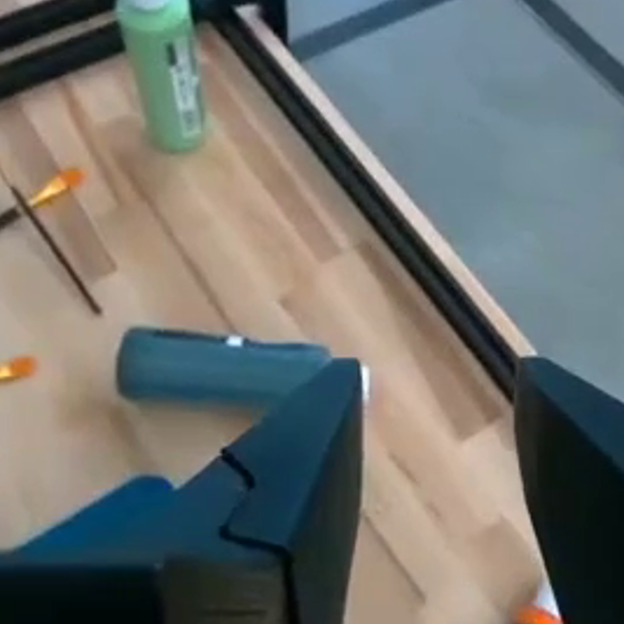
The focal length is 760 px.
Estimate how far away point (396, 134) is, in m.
1.799
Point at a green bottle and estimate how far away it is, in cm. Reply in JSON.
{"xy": [157, 26], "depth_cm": 52.6}
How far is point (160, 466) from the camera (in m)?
0.505
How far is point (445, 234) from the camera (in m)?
1.664
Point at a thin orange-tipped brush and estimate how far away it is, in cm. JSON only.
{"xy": [17, 368], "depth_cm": 52.8}
